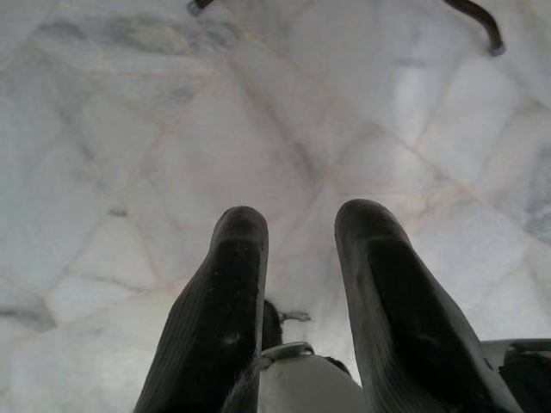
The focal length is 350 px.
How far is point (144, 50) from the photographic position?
2.231ft

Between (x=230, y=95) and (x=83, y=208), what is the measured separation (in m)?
0.351

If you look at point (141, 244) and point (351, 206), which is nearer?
point (351, 206)

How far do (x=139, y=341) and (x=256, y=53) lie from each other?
1.954ft

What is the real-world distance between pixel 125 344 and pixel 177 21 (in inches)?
24.92

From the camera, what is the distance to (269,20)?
0.700 metres

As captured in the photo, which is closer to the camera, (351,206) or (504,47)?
(351,206)

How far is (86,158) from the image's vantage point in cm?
65.6

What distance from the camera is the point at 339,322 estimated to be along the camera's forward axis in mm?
661

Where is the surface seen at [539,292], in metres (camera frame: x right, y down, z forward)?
(0.527, 0.172, 0.698)

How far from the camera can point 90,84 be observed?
668mm

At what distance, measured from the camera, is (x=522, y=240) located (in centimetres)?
70.3

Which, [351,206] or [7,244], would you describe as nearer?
[351,206]

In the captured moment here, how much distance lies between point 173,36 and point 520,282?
2.797ft

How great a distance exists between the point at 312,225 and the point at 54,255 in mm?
485

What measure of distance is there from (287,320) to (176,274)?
227 millimetres

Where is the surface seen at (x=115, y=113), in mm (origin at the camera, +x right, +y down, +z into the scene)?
(-314, -183, 666)

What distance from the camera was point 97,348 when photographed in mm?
636

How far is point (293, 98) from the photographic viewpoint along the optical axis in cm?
68.8

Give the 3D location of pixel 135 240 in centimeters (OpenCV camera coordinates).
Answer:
(-26.8, 6.1, 64.9)

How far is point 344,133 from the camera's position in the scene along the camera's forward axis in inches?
27.16
